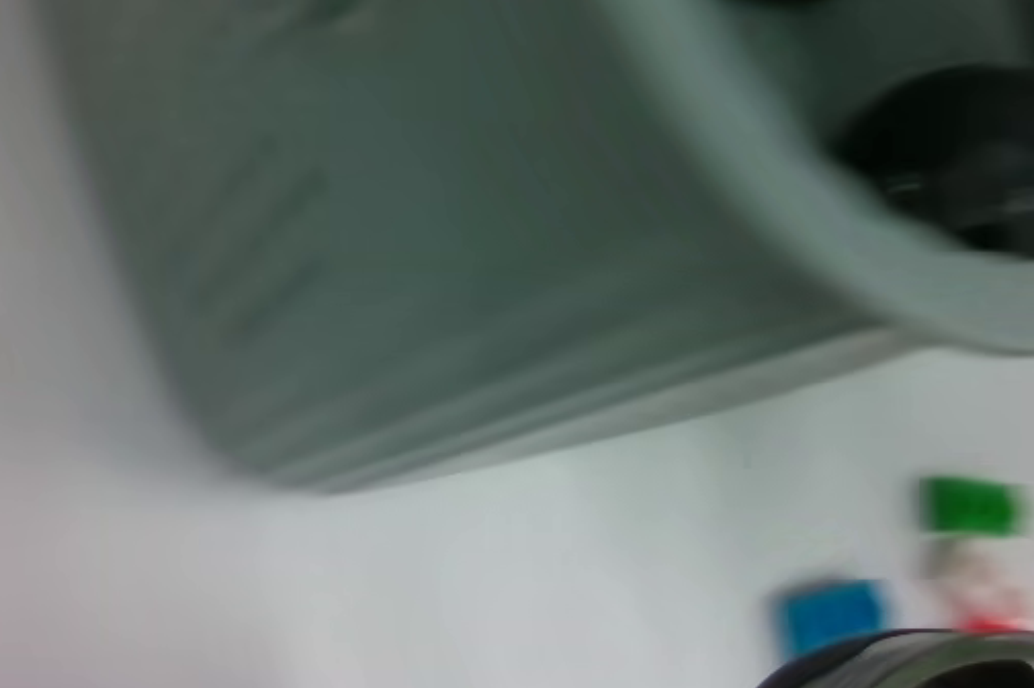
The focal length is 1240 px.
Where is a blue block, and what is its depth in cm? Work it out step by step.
Pixel: (822, 617)
Edges: (781, 629), (881, 599)
Size in the image = sqrt((881 - 781)**2 + (629 - 599)**2) = 104 px
Actual size ~ 3.0 cm
Depth = focal length * actual size / size in the image = 1240 * 3.0 / 104 = 35.8 cm
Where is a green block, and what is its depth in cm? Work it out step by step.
Pixel: (973, 506)
Edges: (922, 506), (1022, 506)
Size in the image = 1022 - 922 = 100 px
Actual size ~ 3.1 cm
Depth = focal length * actual size / size in the image = 1240 * 3.1 / 100 = 38.4 cm
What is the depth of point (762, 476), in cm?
34.6
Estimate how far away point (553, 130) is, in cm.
14.4
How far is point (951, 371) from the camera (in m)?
0.39
